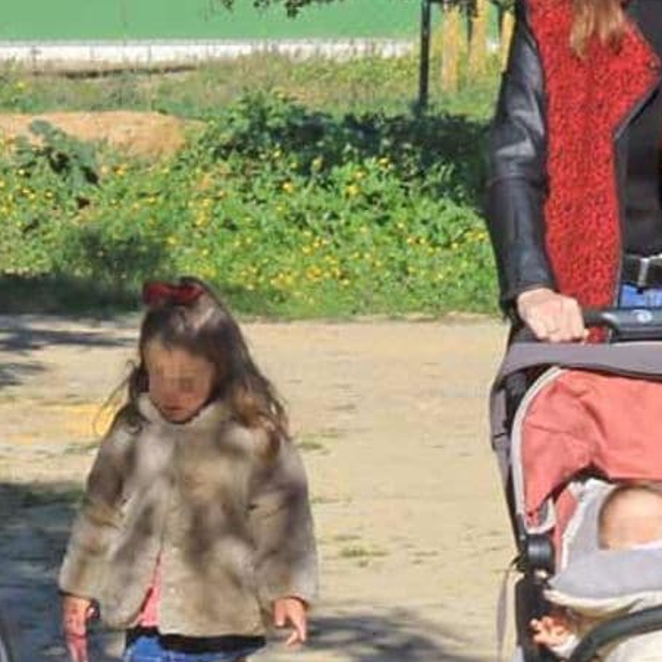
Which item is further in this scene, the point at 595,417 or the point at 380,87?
the point at 380,87

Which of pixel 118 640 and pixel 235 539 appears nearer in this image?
pixel 235 539

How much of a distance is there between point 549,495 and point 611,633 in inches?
20.3

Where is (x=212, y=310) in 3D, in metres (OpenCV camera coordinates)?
(-0.27, -0.05, 7.09)

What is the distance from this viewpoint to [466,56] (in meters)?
33.9

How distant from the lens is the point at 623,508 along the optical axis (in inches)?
235

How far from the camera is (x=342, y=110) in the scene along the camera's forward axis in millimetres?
31243

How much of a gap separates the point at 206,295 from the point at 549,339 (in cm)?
132

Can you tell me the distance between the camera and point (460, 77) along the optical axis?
1312 inches

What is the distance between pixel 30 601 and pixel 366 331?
7925mm

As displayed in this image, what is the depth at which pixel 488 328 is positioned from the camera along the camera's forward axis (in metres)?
17.8

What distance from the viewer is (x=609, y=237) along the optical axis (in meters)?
6.33

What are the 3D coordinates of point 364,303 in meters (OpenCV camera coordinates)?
(0.20, -0.17, 18.90)

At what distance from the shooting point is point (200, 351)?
23.3 feet

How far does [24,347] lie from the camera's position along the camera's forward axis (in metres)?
17.1

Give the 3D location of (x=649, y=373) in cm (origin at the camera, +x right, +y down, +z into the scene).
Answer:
(61, 8, 605)

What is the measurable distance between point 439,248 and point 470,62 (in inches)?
549

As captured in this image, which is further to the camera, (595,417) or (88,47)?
(88,47)

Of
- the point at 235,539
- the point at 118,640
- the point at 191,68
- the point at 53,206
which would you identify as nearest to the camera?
the point at 235,539

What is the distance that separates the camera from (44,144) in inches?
912

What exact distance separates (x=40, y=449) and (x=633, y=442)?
7.44 m

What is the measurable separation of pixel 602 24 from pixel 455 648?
3.44 m

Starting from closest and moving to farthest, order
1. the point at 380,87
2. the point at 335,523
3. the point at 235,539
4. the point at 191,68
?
the point at 235,539 → the point at 335,523 → the point at 380,87 → the point at 191,68
